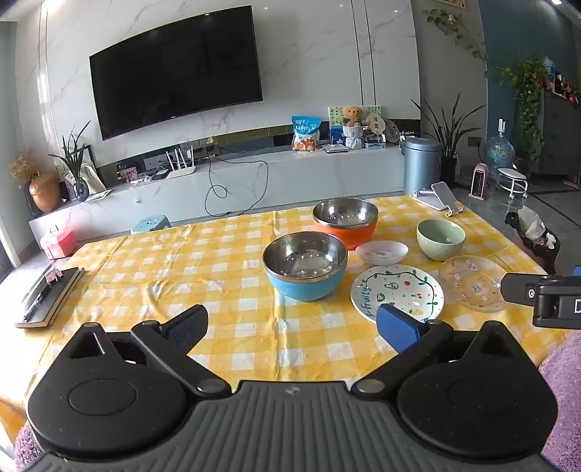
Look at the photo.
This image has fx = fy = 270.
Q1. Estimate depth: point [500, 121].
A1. 163.3 centimeters

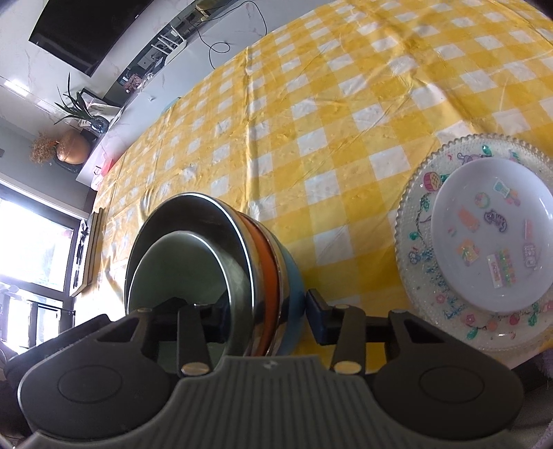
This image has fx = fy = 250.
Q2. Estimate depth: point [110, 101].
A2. 160.6 centimeters

